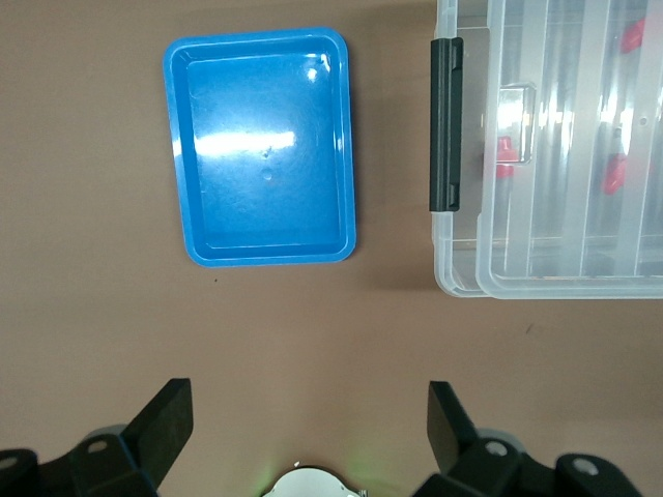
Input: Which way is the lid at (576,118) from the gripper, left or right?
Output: right
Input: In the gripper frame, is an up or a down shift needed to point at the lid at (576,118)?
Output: up
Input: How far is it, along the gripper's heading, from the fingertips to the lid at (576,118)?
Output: about 11.7 in
